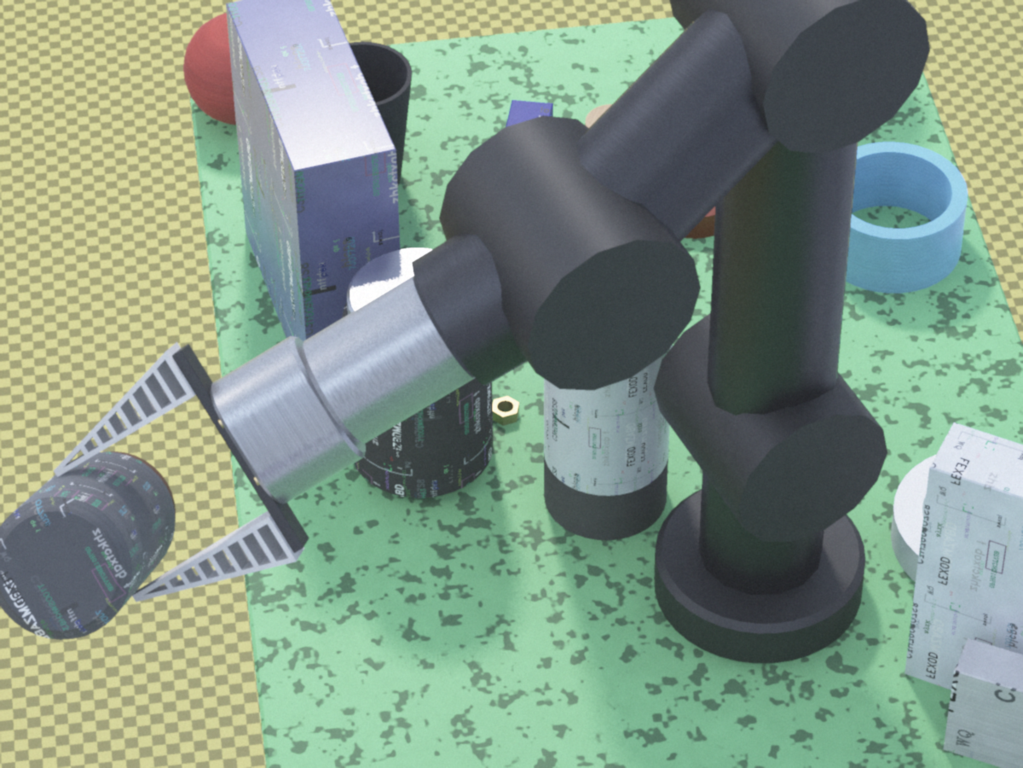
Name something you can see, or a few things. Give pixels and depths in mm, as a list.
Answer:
- nut (505, 416): 2058 mm

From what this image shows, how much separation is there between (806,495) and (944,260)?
35.9 centimetres

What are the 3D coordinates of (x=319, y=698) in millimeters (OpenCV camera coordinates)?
(-112, 183, 1907)

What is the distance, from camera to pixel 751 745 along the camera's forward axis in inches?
74.02

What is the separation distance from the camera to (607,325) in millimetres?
1608

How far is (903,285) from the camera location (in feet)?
7.028

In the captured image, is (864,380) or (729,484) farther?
(864,380)

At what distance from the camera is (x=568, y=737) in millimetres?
1885

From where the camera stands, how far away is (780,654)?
1.913 m

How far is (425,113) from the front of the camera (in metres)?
2.279

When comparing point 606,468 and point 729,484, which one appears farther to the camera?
point 606,468

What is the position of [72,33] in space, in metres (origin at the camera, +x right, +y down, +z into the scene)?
(-0.467, -0.372, 3.481)

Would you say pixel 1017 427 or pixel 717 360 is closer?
pixel 717 360

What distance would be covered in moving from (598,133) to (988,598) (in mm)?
396

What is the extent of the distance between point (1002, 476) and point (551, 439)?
0.299m

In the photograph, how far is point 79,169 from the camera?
3326mm

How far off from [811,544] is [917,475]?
12.6cm

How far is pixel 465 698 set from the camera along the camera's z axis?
6.255 ft
